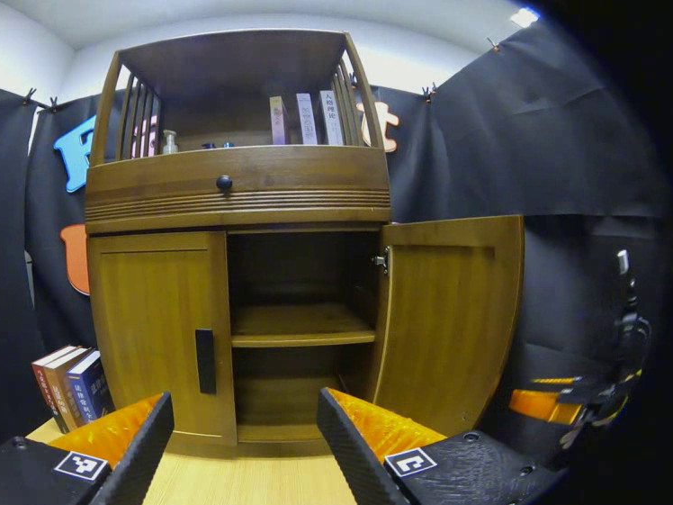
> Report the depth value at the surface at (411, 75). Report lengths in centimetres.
The range from the camera to the surface at (411, 75) is 117.4 cm.
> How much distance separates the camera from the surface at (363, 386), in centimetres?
In camera coordinates, the surface at (363, 386) has a depth of 55.1 cm.
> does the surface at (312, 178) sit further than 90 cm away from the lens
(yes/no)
No
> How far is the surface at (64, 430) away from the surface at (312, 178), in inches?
From the surface at (64, 430) to the surface at (312, 178) it is 35.9 in.
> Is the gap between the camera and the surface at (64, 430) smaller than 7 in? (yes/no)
No
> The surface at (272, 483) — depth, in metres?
Looking through the camera, the surface at (272, 483) is about 0.408 m away.
